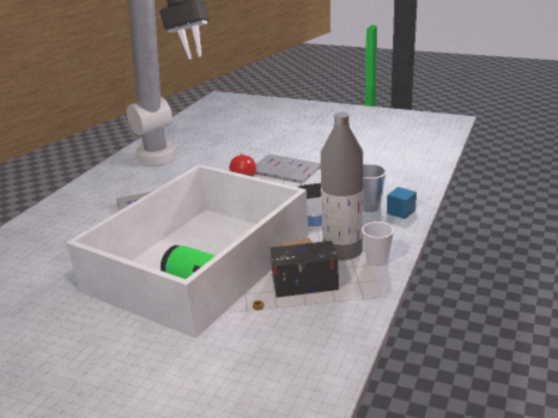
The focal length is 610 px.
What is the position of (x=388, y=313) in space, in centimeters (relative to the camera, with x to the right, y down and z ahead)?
(20.8, 19.8, 114.1)

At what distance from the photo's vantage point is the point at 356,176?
1222 mm

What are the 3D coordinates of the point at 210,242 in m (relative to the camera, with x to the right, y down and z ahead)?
(-0.155, 0.077, 1.403)

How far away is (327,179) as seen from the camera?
1231 millimetres

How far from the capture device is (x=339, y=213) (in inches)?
49.38

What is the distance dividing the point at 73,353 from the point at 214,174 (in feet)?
1.774

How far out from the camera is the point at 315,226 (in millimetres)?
1440

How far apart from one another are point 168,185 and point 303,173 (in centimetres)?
42.0

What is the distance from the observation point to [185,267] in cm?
120.1

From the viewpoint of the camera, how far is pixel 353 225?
1272mm

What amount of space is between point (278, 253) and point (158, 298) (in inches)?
9.65

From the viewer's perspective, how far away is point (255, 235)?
3.978 ft

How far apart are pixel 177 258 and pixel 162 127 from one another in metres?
0.673

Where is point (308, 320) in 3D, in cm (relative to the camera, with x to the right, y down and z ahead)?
(5.5, 20.9, 113.9)

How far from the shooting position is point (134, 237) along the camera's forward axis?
4.430 feet

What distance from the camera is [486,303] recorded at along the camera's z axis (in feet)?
7.663
